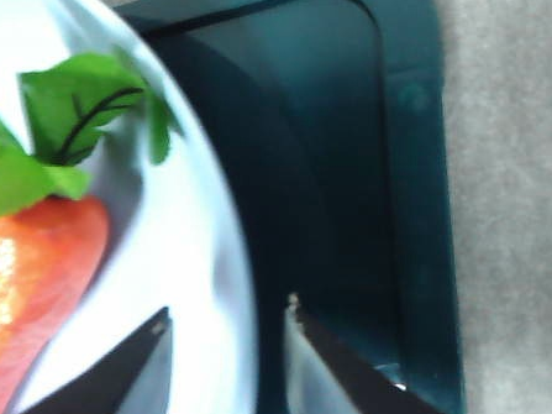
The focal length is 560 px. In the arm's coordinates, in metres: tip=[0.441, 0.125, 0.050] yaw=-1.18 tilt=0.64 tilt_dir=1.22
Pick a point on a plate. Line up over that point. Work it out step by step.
Plate: pixel (196, 229)
Spot straight below the gripper: (234, 347)
Error right in the picture ≈ -0.018 m
Error up in the picture ≈ 0.026 m
Picture right, in the arm's axes = (cos(yaw), sin(yaw)) = (cos(-1.18), sin(-1.18)) = (0.381, -0.925)
Picture up, in the arm's axes = (-sin(yaw), cos(yaw)) = (0.925, 0.381)
Move = error right * picture right + error up * picture up = -0.018 * (0.381, -0.925) + 0.026 * (0.925, 0.381) = (0.017, 0.027) m
New position = tip + move = (0.441, 0.125) + (0.017, 0.027) = (0.458, 0.152) m
Distance to move = sqrt(0.017^2 + 0.027^2) = 0.032 m
Already lined up (within 0.02 m)? 0.032 >= 0.02, so no
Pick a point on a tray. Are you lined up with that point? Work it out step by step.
Tray: pixel (368, 166)
Spot straight below the gripper: (234, 347)
Error right in the picture ≈ 0.026 m
Error up in the picture ≈ 0.041 m
Picture right, in the arm's axes = (cos(yaw), sin(yaw)) = (cos(-1.18), sin(-1.18)) = (0.381, -0.925)
Picture up, in the arm's axes = (-sin(yaw), cos(yaw)) = (0.925, 0.381)
Move = error right * picture right + error up * picture up = 0.026 * (0.381, -0.925) + 0.041 * (0.925, 0.381) = (0.048, -0.008) m
New position = tip + move = (0.441, 0.125) + (0.048, -0.008) = (0.489, 0.117) m
Distance to move = sqrt(0.048^2 + (-0.008)^2) = 0.049 m
Lined up (within 0.02 m)? 0.049 >= 0.02, so no
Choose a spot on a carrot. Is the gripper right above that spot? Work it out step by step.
Carrot: pixel (11, 303)
Spot straight below the gripper: (234, 347)
Error right in the picture ≈ -0.056 m
Error up in the picture ≈ 0.007 m
Picture right, in the arm's axes = (cos(yaw), sin(yaw)) = (cos(-1.18), sin(-1.18)) = (0.381, -0.925)
Picture up, in the arm's axes = (-sin(yaw), cos(yaw)) = (0.925, 0.381)
Move = error right * picture right + error up * picture up = -0.056 * (0.381, -0.925) + 0.007 * (0.925, 0.381) = (-0.015, 0.054) m
New position = tip + move = (0.441, 0.125) + (-0.015, 0.054) = (0.426, 0.179) m
Distance to move = sqrt((-0.015)^2 + 0.054^2) = 0.056 m
Lined up (within 0.02 m)? 0.056 >= 0.02, so no
